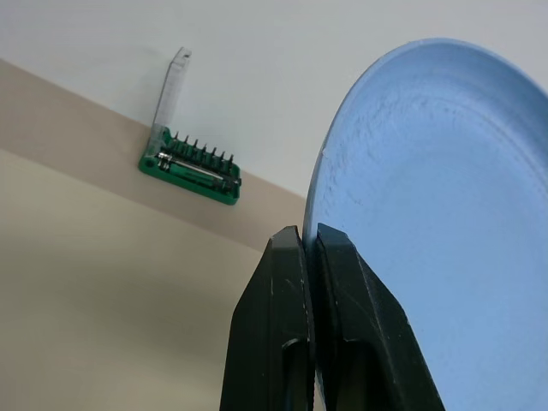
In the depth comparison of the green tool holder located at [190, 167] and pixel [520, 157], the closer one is pixel [520, 157].
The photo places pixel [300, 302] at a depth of 6.5cm.
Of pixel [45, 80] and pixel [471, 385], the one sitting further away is pixel [45, 80].
